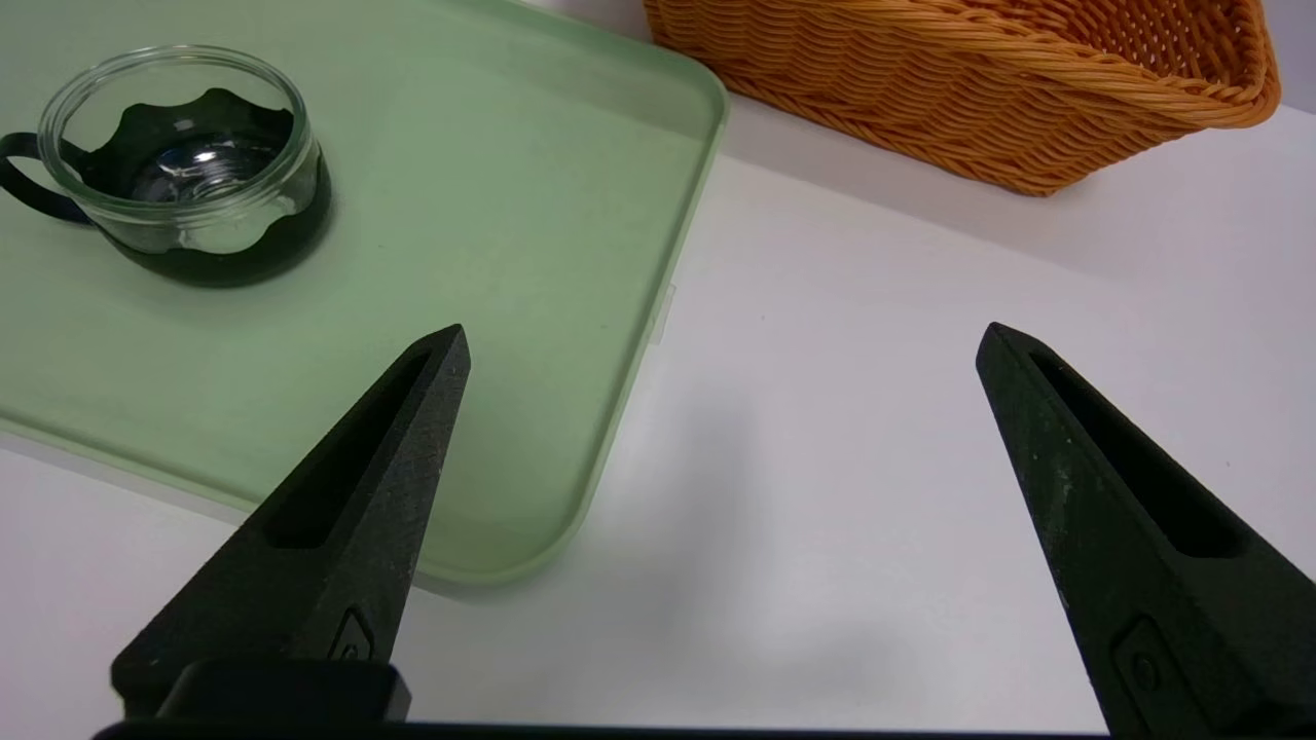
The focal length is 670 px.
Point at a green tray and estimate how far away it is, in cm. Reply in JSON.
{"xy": [518, 130], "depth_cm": 30.6}
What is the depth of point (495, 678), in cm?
19.9
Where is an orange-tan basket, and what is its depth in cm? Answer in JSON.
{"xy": [1021, 90], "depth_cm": 27.5}
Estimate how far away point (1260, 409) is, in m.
0.295
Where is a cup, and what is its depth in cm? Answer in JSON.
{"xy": [176, 147], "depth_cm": 24.2}
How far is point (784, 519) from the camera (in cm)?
23.7
